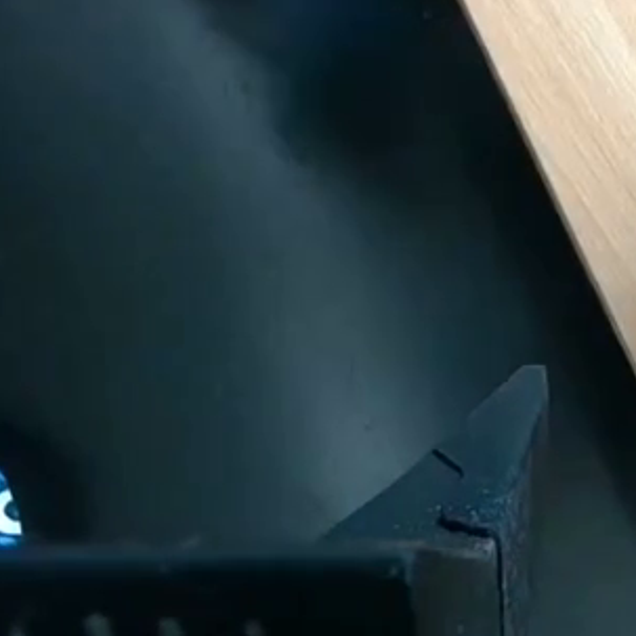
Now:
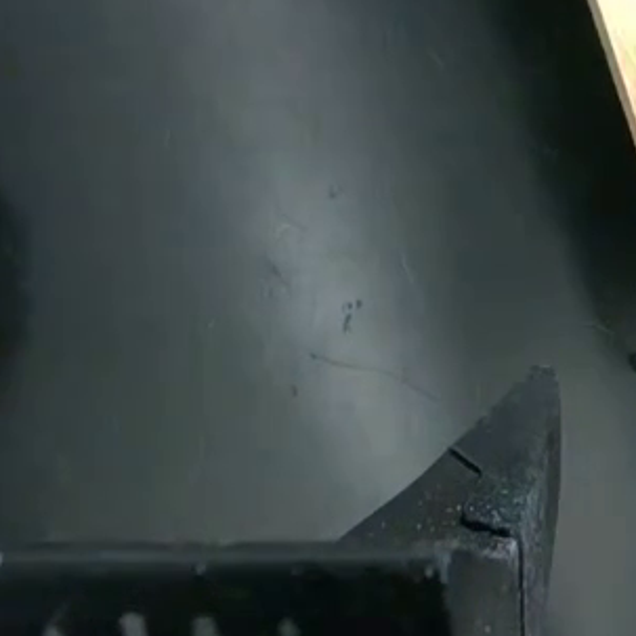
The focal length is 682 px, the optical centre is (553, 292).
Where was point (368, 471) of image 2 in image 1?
out of view
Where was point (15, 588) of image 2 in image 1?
on the gripper
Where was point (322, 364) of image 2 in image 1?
hidden
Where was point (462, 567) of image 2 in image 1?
on the gripper
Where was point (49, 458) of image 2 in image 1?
out of view
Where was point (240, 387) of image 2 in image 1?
hidden
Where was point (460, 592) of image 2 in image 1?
on the gripper
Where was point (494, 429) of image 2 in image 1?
on the gripper
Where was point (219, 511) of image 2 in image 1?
out of view
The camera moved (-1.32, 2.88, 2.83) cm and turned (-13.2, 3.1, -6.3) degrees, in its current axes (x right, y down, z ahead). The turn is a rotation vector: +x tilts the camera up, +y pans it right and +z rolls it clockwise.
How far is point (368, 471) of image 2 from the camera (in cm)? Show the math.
Same point in image 1: out of view, so can't triangulate
Depth by eye: about 38.5 cm
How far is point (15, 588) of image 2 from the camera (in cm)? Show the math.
Same point in image 1: it moves with the camera, so can't triangulate
Depth by eye: about 3.4 cm
